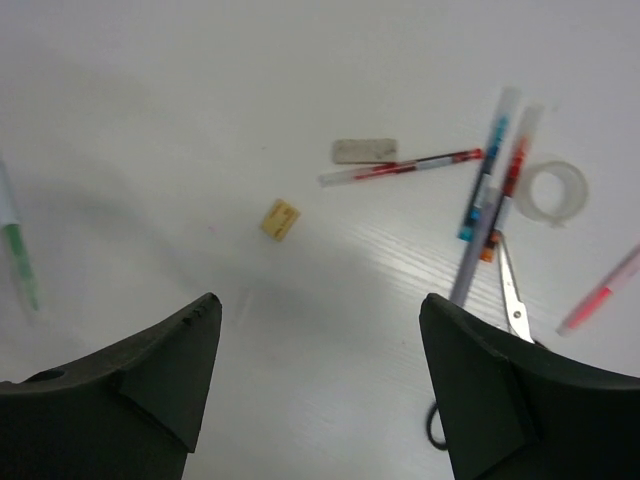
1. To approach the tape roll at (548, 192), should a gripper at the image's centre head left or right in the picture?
right
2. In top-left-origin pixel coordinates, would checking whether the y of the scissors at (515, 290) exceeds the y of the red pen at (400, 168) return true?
yes
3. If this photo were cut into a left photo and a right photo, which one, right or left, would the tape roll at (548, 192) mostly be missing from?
left
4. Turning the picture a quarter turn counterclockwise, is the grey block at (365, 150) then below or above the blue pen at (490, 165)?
below
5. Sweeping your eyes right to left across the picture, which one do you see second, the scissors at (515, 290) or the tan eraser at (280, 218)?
the tan eraser
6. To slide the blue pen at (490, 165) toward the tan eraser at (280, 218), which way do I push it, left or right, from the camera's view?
left
